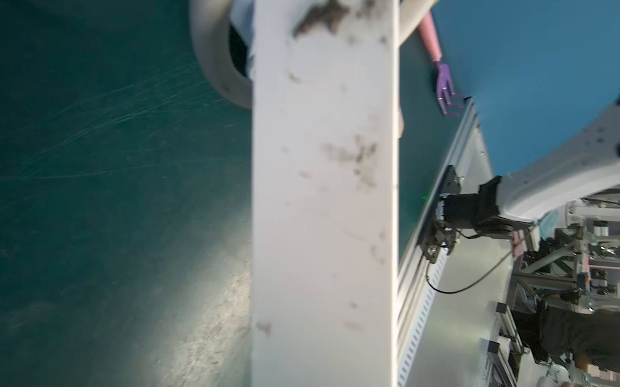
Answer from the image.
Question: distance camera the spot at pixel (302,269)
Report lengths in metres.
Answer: Estimated at 0.052 metres.

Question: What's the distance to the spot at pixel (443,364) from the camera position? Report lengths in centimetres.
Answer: I'd estimate 51.4 centimetres.

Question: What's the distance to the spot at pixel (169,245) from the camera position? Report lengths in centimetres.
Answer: About 21.2 centimetres from the camera.

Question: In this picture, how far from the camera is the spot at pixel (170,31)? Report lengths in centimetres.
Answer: It's about 21.7 centimetres away.

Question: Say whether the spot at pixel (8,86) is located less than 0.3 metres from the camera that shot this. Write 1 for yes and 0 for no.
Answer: 1

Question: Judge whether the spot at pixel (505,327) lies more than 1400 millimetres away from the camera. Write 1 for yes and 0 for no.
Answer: 0

